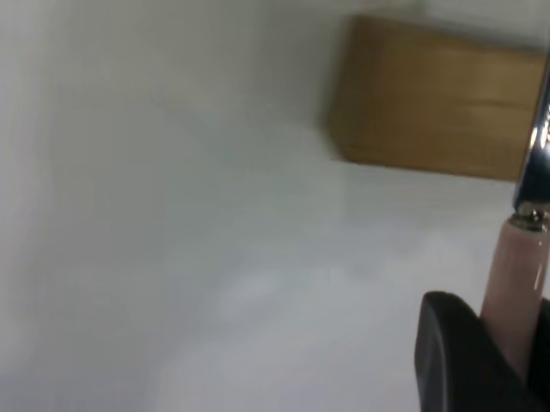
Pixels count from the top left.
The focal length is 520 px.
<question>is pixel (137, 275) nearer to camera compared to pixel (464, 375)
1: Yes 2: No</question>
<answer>2</answer>
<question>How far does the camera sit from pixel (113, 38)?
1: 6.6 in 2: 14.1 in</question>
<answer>1</answer>
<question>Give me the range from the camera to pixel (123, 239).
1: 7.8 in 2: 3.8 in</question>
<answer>1</answer>
